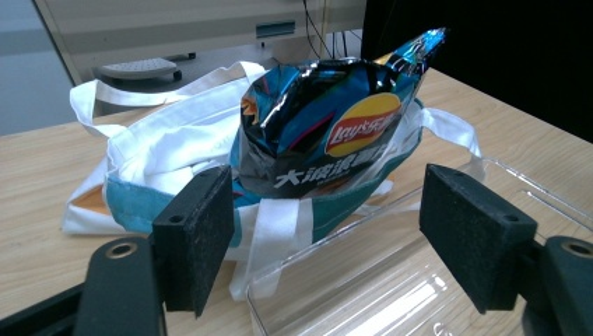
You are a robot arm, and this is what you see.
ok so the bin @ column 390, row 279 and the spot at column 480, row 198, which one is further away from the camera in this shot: the bin @ column 390, row 279
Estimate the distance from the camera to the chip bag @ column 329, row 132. 18.8 cm
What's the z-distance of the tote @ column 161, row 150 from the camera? 31.9 cm
